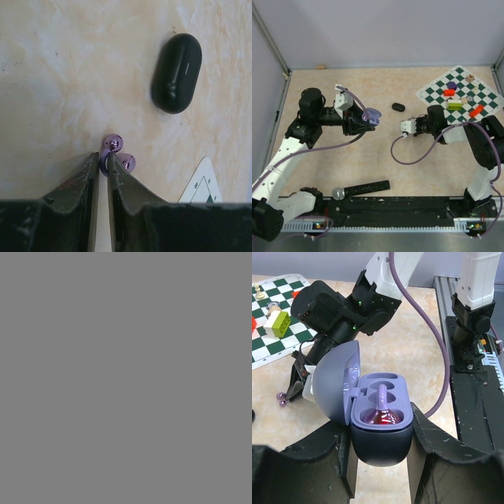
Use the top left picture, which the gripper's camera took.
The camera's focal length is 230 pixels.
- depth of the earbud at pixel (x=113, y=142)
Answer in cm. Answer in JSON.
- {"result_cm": 15.4}
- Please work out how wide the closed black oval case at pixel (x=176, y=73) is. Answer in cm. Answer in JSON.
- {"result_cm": 3.6}
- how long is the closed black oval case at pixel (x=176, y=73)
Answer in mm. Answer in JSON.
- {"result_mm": 65}
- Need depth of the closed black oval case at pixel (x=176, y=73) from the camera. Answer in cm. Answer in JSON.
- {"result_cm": 17.4}
